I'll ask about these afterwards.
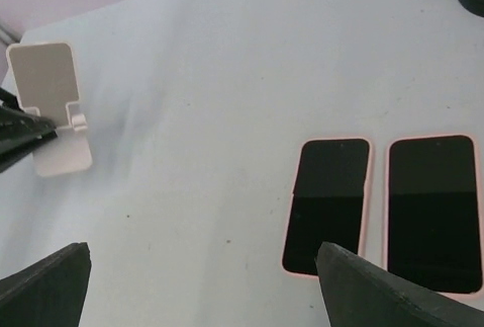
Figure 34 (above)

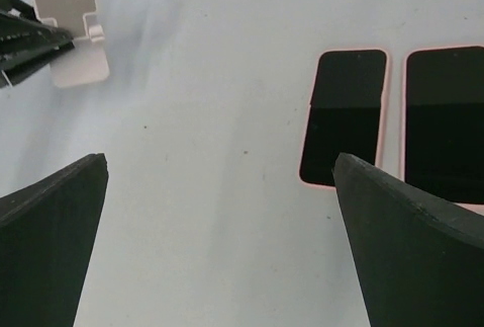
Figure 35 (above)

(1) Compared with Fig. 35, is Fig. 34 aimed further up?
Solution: yes
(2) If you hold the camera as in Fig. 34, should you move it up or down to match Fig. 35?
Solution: down
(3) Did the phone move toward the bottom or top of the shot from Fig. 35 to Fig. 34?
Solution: bottom
